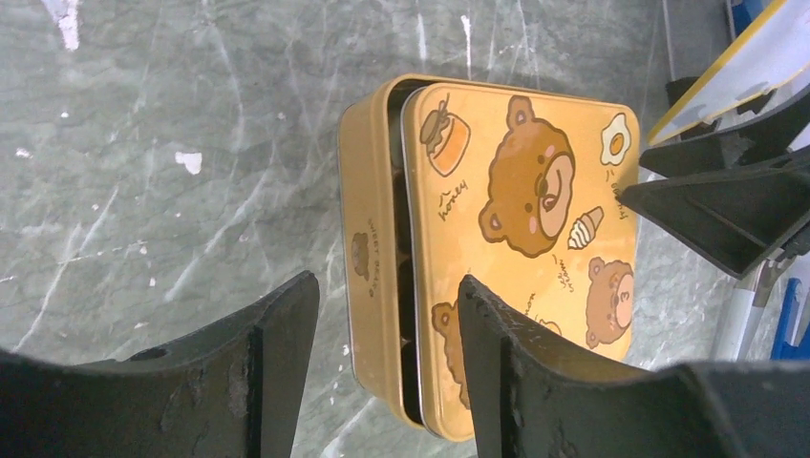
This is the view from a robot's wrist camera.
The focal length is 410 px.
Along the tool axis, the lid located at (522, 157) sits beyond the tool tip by 9.7 cm.
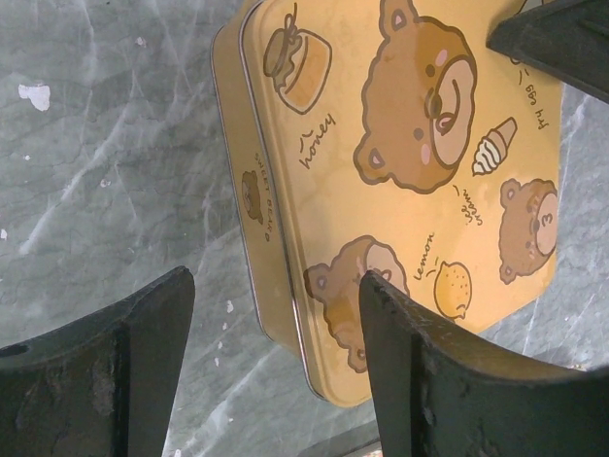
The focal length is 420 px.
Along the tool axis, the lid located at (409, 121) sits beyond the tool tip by 8.0 cm.
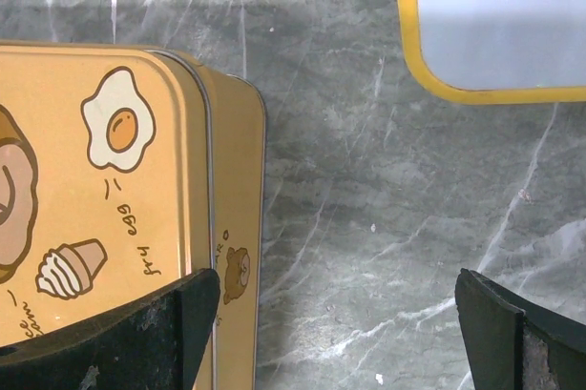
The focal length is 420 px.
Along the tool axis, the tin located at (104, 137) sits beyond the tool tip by 3.2 cm.
